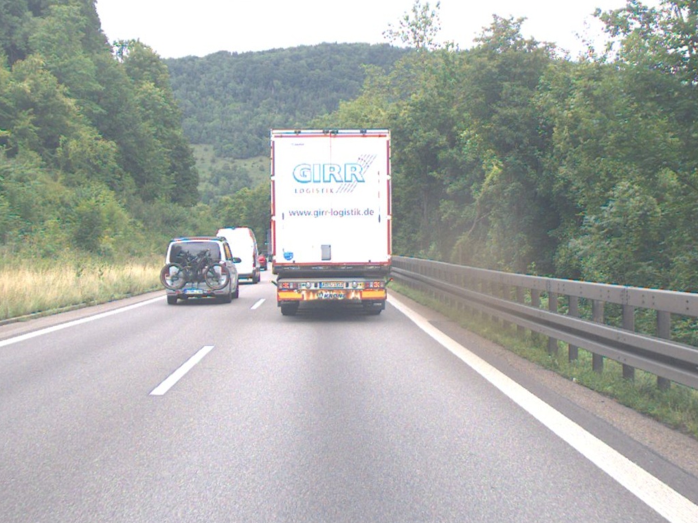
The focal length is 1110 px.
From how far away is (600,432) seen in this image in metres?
9.48

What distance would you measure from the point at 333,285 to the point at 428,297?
25.6 feet

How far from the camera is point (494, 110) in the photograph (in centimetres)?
4323

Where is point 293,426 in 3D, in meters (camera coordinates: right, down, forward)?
(-0.48, 1.36, 9.60)

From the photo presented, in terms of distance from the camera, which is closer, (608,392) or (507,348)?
(608,392)

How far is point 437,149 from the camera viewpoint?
65.4m

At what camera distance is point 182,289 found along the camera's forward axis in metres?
31.5

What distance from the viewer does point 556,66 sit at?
47.3 meters

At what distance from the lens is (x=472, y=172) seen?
2348 inches

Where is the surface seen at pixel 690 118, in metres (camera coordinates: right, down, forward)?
(7.52, -3.00, 24.34)

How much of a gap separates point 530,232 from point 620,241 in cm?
1449

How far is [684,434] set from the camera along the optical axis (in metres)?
9.33

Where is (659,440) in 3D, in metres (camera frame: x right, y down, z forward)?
(2.53, 1.39, 9.05)

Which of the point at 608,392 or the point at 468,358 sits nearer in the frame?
the point at 608,392

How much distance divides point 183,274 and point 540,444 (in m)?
22.9

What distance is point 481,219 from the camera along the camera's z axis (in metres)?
55.2

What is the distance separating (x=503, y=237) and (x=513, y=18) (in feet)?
31.1

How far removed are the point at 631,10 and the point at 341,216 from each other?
25120 mm

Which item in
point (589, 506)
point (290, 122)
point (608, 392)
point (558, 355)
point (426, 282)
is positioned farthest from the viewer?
point (426, 282)

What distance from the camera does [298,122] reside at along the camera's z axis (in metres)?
22.8

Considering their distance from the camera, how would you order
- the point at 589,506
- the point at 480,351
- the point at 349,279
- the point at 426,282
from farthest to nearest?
the point at 426,282 > the point at 349,279 > the point at 480,351 > the point at 589,506

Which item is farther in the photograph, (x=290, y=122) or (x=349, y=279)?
(x=349, y=279)

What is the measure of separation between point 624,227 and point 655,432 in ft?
79.8
